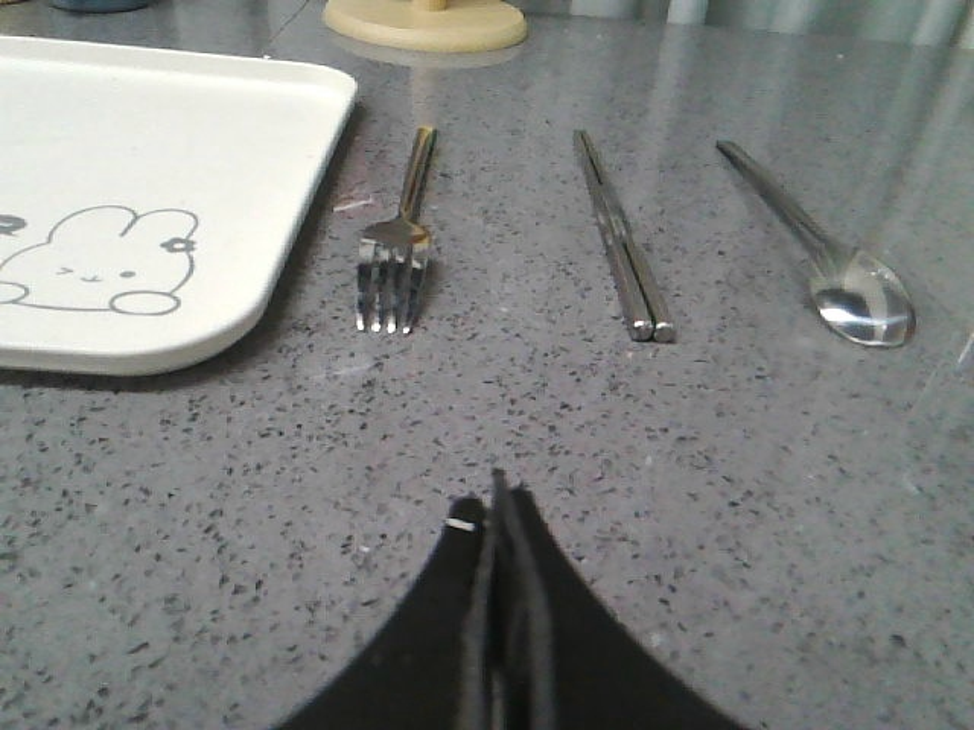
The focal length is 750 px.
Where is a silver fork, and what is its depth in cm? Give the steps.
Pixel: (397, 245)
Opposite edges: (365, 226), (427, 231)
Size in pixels = sqrt((427 - 365)^2 + (231 - 226)^2) = 62 px
Physical size ≈ 2.2 cm
Depth = focal length * physical size / size in pixels = 750 * 2.2 / 62 = 26.6 cm
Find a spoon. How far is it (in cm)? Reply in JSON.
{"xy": [830, 259], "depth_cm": 29.6}
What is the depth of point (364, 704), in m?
0.065
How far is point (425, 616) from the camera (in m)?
0.080
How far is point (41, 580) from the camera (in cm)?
15.6
